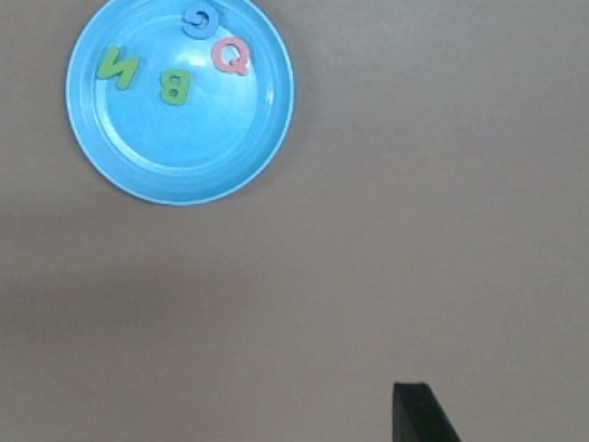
| the surface at (379, 401) distance from the surface at (213, 386) (cm) | 15.5 |
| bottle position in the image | Not in the image |
| the surface at (137, 39) observed depth (cm) | 60.5 |
